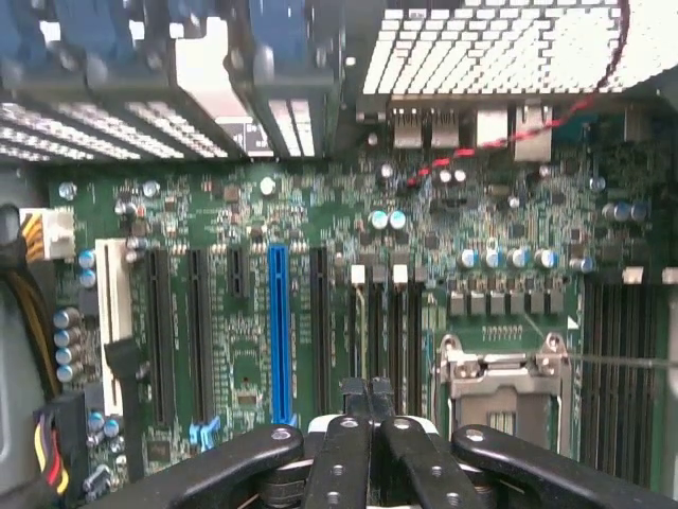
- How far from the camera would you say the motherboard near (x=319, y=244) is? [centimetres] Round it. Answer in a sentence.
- The distance between the lens and the motherboard near (x=319, y=244) is 22 cm.
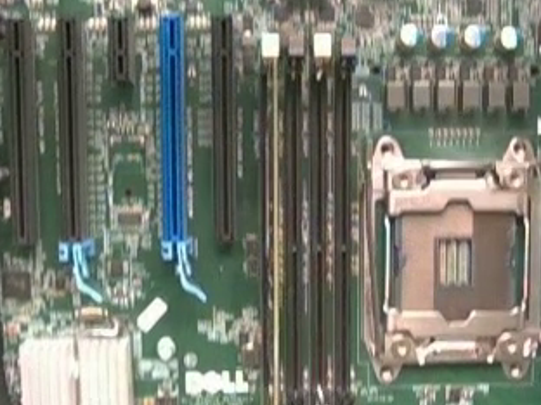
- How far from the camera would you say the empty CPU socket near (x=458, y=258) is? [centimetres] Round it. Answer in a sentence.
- The distance between the lens and the empty CPU socket near (x=458, y=258) is 29 cm.
